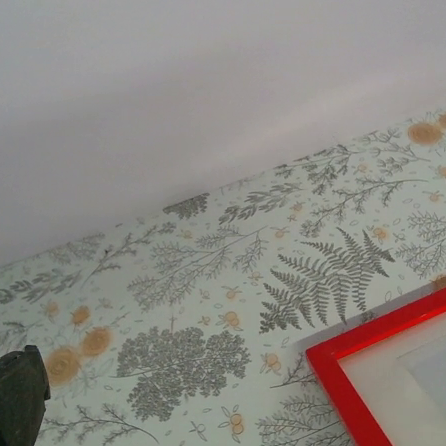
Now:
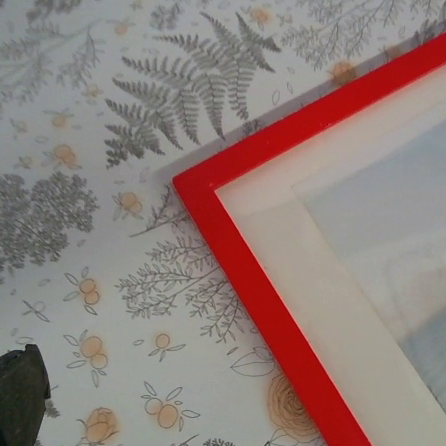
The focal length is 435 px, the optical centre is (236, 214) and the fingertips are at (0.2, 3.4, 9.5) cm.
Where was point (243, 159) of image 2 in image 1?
[360, 338]
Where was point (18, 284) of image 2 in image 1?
[189, 408]
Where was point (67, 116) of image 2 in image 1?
[237, 292]
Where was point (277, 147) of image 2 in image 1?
[387, 331]
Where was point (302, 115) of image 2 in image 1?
[407, 308]
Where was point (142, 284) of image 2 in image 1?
[275, 426]
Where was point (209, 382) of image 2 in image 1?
out of view
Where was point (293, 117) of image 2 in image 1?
[400, 310]
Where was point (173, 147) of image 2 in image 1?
[308, 325]
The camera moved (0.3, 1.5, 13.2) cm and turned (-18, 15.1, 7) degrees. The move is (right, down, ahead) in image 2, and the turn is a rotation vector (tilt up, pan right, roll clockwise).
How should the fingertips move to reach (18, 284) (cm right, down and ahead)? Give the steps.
Same point in image 1: (189, 408)
Lens distortion: small
With the camera's turn undone = (189, 408) rotated by (18, -15.1, -7) degrees = (92, 277)
Disparity in x = 92 - 18 = 74 px
Pixels from centre = 92 - 236 = -144 px
Depth = (focal length * move right - pixels from centre * move ahead) / disparity = (435 * 0.3 - (-144) * 13.2) / 74 = (130.5 - (-1900.8)) / 74 = 2031.3 / 74 = 27.4 cm
Right of the camera ≈ -13.9 cm
Down from the camera ≈ 4.4 cm
From the fingertips = (right, down, depth) - fingertips = (-13.9, 4.4, 27.4) - (0.2, 3.4, 9.5) = (-14.1, 1.0, 17.9) cm
Between the fingers? no
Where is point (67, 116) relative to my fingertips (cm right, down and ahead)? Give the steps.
Same point in image 1: (237, 292)
Lens distortion: small
With the camera's turn undone = (237, 292) rotated by (18, -15.1, -7) degrees = (121, 161)
Disparity in x = 121 - 67 = 54 px
Pixels from centre = 121 - 236 = -115 px
Depth = (focal length * move right - pixels from centre * move ahead) / disparity = (435 * 0.3 - (-115) * 13.2) / 54 = (130.5 - (-1518)) / 54 = 1648.5 / 54 = 30.5 cm
Right of the camera ≈ -12.0 cm
Down from the camera ≈ -7.0 cm
From the fingertips = (right, down, depth) - fingertips = (-12.0, -7.0, 30.5) - (0.2, 3.4, 9.5) = (-12.2, -10.4, 21.0) cm
Between the fingers? no
